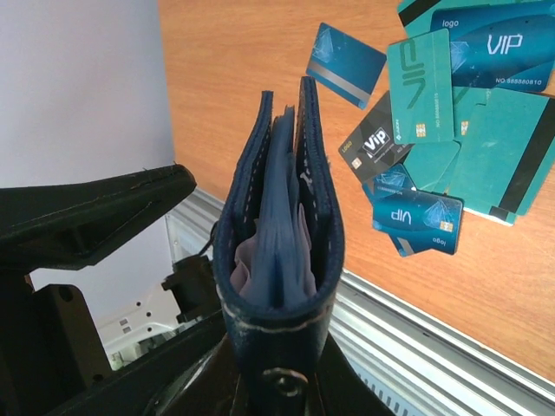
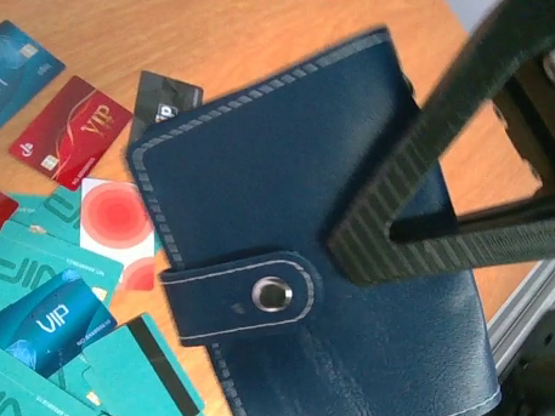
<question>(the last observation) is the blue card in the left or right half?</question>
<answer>left</answer>
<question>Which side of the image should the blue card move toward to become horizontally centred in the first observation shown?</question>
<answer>left</answer>
